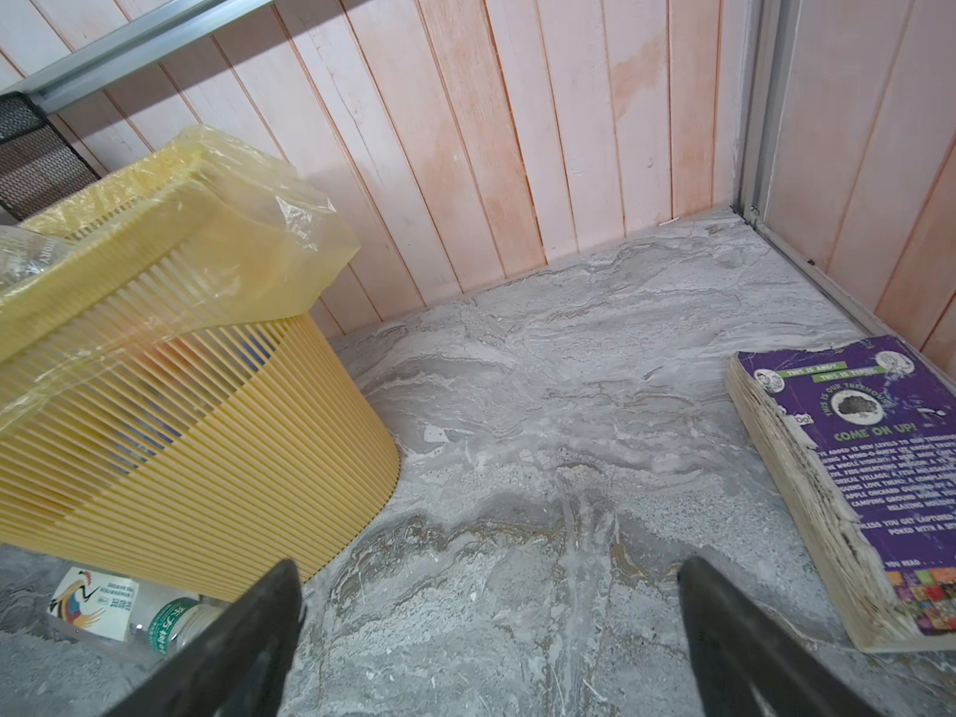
How far away from the fingertips is the book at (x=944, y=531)?
[A] 310 millimetres
[B] 182 millimetres
[A] 310 millimetres
L/R offset to the bin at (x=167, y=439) from the tips?
[A] 190 millimetres left
[B] 190 millimetres right
[A] 190 millimetres left
How far to go forward till I'm level with the bin?
[A] 134 millimetres
[B] 262 millimetres
[C] 68 millimetres
[A] 134 millimetres
